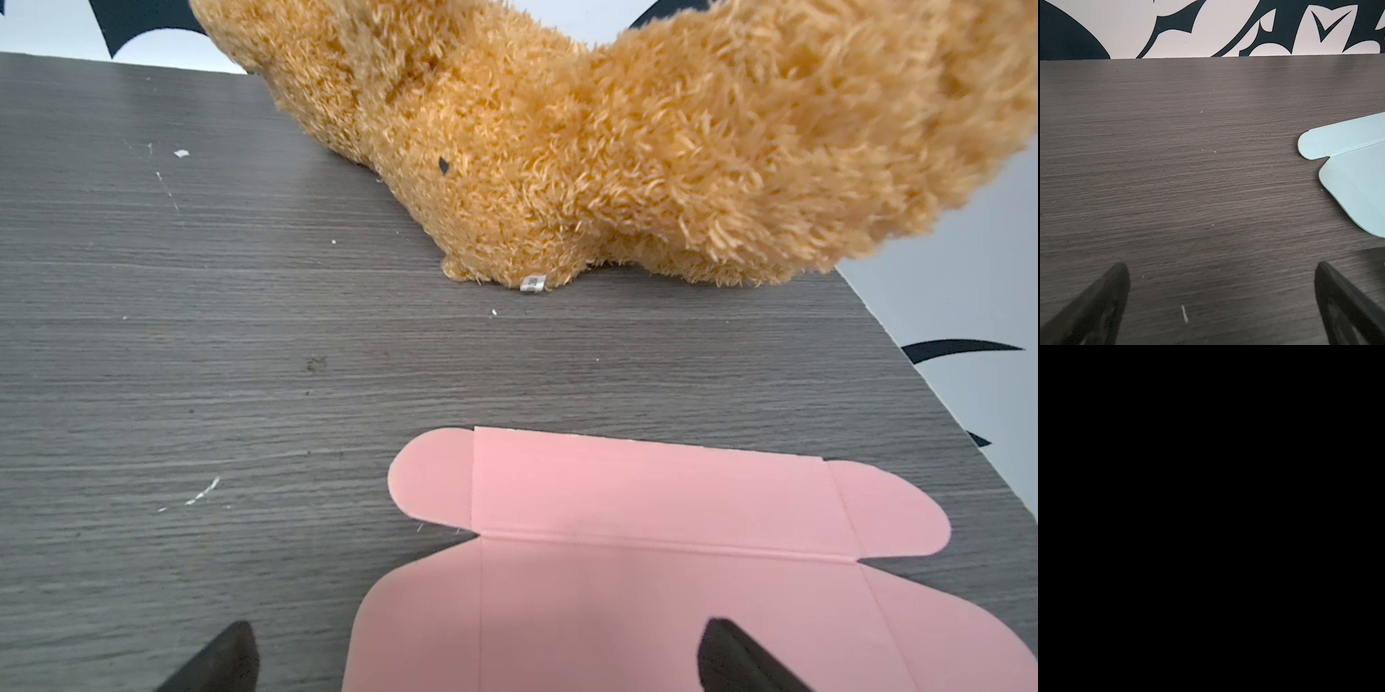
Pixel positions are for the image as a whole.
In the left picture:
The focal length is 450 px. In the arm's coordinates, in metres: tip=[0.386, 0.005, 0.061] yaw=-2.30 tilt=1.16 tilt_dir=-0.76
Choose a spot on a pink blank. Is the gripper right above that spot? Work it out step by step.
Pink blank: at (636, 507)
Where the gripper would land: (464, 682)
Offset right in the image ~ 0.062 m
Offset up in the image ~ 0.052 m
Image right, in the arm's axes = (cos(yaw), sin(yaw)) = (cos(-2.30), sin(-2.30)) = (-0.666, -0.746)
Image up, in the arm's axes = (-sin(yaw), cos(yaw)) = (0.746, -0.666)
Move = offset right * image right + offset up * image up = 0.062 * (-0.666, -0.746) + 0.052 * (0.746, -0.666) = (-0.003, -0.081) m
Goal = tip + move = (0.386, 0.005) + (-0.003, -0.081) = (0.383, -0.076) m
Length of the move = sqrt((-0.003)**2 + (-0.081)**2) = 0.081 m
Lined up (within 0.02 m)? 0.081 >= 0.02, so no
